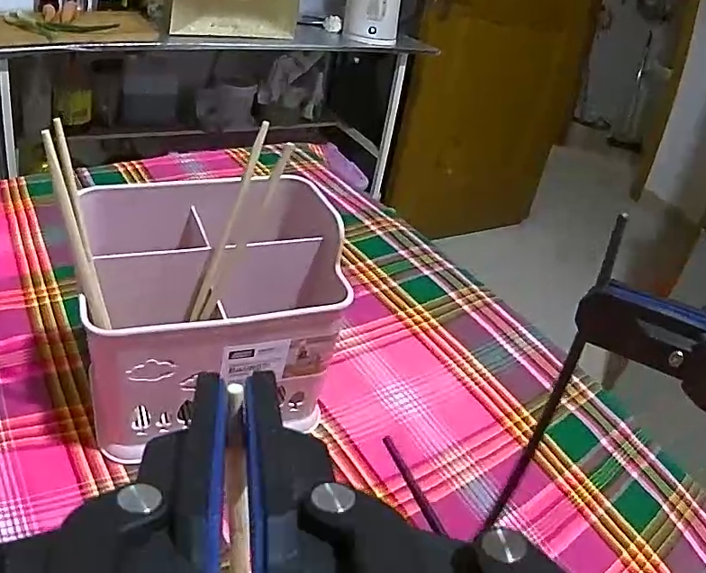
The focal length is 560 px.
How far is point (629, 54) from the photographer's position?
11.228 ft

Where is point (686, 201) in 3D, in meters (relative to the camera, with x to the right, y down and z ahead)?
(1.911, -0.422, 2.687)

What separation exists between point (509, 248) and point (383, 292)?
1715 millimetres

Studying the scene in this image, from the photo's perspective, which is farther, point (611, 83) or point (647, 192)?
point (611, 83)

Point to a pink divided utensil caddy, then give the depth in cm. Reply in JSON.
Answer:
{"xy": [215, 328], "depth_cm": 27.0}

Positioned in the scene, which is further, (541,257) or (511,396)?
(541,257)

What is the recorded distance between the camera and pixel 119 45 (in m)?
0.974

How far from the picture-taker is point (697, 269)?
3.610 ft

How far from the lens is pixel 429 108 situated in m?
1.608

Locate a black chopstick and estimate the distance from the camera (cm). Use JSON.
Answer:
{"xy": [411, 487], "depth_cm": 34.0}

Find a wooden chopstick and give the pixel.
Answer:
(238,563)

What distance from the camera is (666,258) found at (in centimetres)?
239.3

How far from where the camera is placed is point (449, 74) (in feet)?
5.179

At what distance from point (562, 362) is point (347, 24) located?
113.5cm

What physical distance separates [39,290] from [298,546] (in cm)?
41.4

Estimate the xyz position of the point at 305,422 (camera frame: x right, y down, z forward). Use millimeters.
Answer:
(-29, 90, 358)

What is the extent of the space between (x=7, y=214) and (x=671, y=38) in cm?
435.0

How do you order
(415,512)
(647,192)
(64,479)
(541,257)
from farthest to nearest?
(647,192) > (541,257) > (415,512) > (64,479)

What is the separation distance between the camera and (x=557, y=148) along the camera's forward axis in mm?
3322

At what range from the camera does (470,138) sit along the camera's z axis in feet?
5.879
